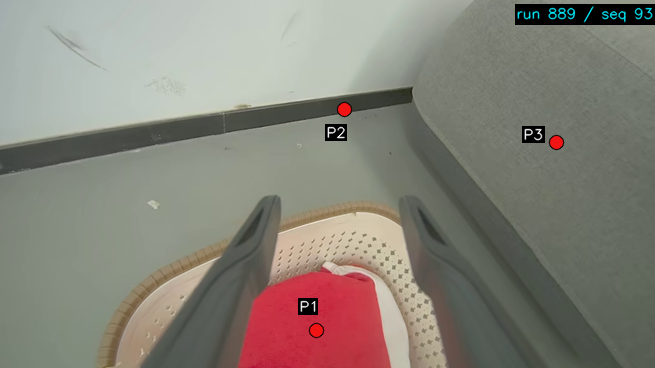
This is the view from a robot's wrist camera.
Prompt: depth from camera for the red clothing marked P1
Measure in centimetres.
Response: 31.9 centimetres.

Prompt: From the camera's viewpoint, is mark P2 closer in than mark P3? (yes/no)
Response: No.

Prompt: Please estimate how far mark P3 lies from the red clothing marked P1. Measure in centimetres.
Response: 33.0 centimetres.

